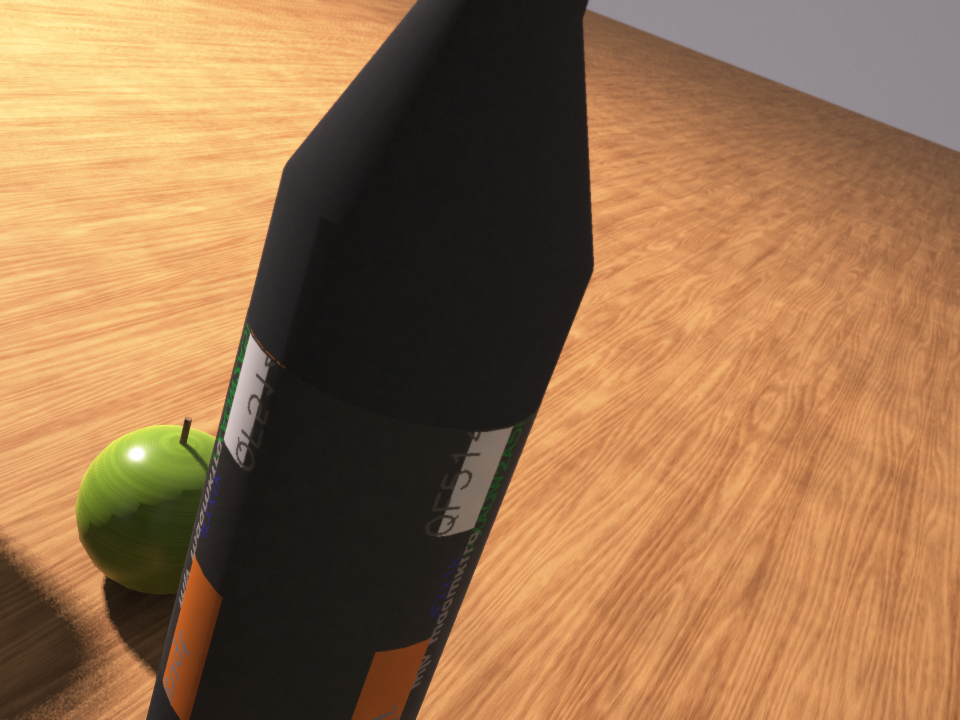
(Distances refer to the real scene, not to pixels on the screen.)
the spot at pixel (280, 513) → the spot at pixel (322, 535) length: 1.1 cm
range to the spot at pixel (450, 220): 20.0 cm
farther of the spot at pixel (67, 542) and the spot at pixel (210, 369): the spot at pixel (210, 369)
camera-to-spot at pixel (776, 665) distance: 44.4 cm
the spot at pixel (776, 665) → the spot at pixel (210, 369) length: 31.0 cm
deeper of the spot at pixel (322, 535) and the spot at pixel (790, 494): the spot at pixel (790, 494)
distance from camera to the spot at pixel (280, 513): 22.9 cm
